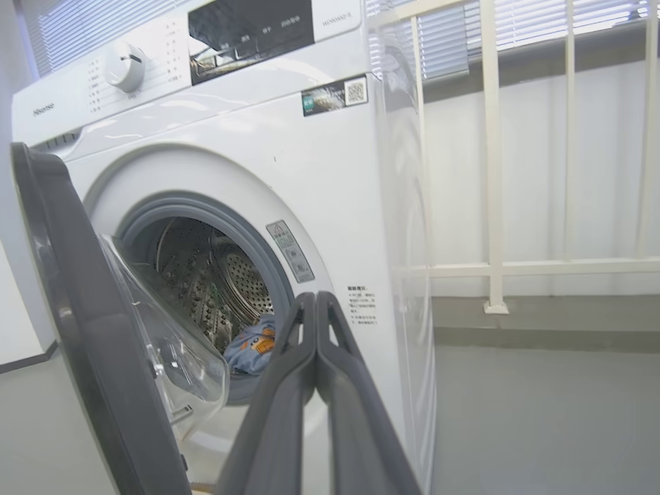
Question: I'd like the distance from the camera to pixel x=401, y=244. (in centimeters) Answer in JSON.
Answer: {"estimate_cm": 40.9}

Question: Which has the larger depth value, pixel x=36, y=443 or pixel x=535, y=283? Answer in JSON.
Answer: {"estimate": "pixel x=535, y=283"}

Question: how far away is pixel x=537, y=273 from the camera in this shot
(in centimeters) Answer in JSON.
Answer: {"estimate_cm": 106.9}

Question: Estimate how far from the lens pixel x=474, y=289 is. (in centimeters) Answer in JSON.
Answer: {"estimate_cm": 119.0}

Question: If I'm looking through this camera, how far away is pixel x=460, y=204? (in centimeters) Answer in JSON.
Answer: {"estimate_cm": 111.2}

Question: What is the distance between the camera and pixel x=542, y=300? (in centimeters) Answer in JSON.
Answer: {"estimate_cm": 117.6}

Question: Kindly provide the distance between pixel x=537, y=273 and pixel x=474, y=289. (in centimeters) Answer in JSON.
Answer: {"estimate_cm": 19.8}

